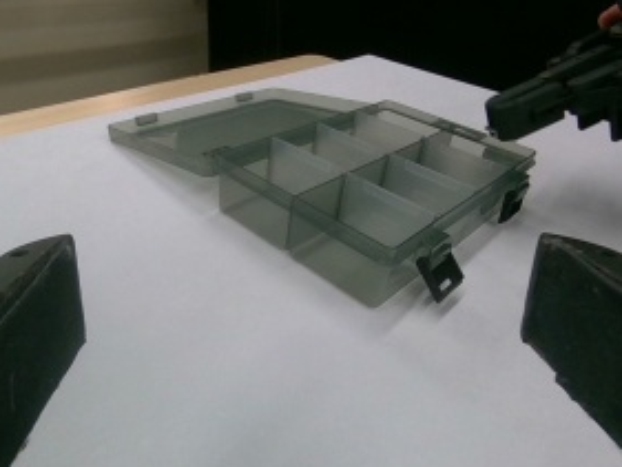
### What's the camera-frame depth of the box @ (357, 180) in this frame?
Roughly 29.0 cm

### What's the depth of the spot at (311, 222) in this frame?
Roughly 25.6 cm

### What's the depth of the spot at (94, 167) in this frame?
Roughly 34.1 cm

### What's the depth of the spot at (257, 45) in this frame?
Roughly 150.9 cm

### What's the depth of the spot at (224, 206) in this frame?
Roughly 31.1 cm

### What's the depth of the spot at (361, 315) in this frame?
Roughly 25.5 cm

